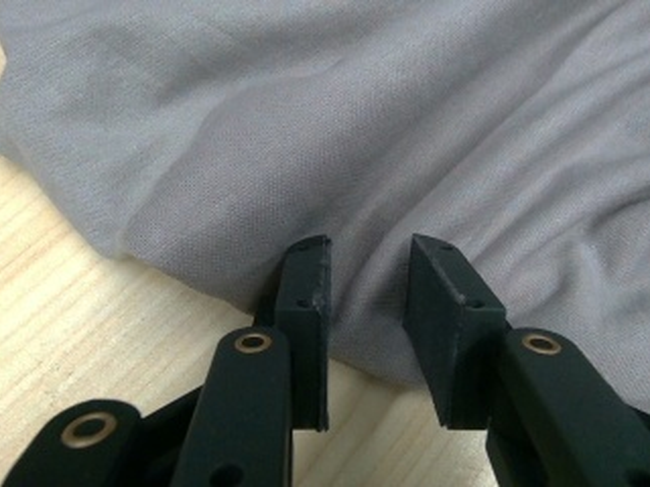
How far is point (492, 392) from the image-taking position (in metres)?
0.07

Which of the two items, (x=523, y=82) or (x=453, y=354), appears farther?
(x=523, y=82)

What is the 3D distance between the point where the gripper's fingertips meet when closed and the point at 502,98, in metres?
0.06

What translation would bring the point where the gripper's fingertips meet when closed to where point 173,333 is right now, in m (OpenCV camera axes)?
(-0.051, 0.016, 0.002)

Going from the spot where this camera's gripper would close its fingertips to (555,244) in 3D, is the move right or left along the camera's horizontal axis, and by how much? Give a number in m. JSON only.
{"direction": "right", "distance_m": 0.041}

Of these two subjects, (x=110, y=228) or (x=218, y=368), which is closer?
(x=218, y=368)

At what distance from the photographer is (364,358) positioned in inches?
3.62

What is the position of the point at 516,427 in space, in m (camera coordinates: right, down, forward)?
(0.029, 0.028, 0.066)

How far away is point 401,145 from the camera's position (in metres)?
0.10

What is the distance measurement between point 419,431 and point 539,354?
0.05 metres

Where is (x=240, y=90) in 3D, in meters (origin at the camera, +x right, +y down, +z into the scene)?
(-0.023, -0.042, 0.120)

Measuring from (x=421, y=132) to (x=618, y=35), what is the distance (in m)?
0.07

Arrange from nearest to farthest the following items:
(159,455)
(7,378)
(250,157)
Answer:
(159,455)
(250,157)
(7,378)

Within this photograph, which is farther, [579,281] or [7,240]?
[7,240]

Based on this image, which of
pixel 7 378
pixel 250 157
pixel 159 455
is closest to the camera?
pixel 159 455

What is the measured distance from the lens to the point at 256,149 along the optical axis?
0.298ft

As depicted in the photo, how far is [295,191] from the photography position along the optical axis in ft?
0.30

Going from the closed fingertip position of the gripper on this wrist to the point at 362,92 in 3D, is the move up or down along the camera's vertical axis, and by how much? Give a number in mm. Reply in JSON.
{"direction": "up", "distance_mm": 40}

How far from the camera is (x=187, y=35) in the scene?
0.10 m

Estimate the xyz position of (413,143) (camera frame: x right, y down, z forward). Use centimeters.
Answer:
(2.1, -2.4, 10.5)

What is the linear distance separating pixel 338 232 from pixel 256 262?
0.065 feet

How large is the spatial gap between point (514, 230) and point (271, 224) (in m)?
0.06

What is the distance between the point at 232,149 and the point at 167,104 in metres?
0.03

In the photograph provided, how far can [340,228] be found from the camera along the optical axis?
0.10 meters

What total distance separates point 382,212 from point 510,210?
0.03 meters

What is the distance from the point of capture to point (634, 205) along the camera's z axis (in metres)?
0.10

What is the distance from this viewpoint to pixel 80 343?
116 millimetres
